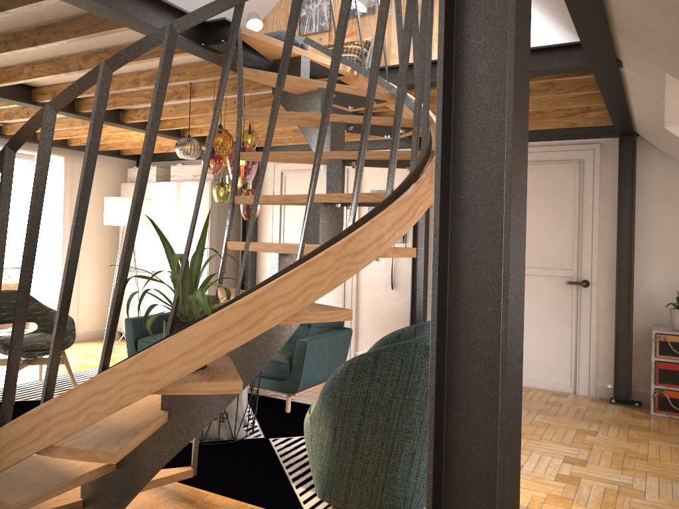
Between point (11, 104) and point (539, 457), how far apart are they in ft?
15.7

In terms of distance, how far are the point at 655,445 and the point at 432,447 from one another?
3797 mm

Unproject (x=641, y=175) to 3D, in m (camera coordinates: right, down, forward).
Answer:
(2.68, -0.48, 5.21)

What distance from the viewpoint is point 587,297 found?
211 inches

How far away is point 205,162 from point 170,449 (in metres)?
1.20

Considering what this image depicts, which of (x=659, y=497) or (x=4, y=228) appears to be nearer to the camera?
(x=4, y=228)

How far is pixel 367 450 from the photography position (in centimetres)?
276

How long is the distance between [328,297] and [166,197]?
235 centimetres

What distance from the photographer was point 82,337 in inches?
289

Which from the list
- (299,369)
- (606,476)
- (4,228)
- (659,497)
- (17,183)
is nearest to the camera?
(4,228)

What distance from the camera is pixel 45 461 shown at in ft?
7.82

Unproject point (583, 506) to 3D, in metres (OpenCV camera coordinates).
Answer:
(1.28, 1.45, 3.08)

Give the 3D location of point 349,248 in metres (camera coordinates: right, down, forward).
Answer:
(0.03, 0.07, 2.09)

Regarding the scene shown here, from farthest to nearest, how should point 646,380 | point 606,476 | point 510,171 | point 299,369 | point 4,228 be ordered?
point 646,380, point 299,369, point 606,476, point 4,228, point 510,171

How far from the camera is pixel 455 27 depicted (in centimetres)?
111

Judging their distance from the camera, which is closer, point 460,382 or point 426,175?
point 460,382

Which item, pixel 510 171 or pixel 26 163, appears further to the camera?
pixel 26 163

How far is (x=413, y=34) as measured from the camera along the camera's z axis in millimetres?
3263

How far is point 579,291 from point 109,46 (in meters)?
4.39

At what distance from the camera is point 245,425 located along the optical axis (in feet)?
13.9

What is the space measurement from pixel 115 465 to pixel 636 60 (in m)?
3.06

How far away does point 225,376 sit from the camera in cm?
201

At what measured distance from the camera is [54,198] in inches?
272
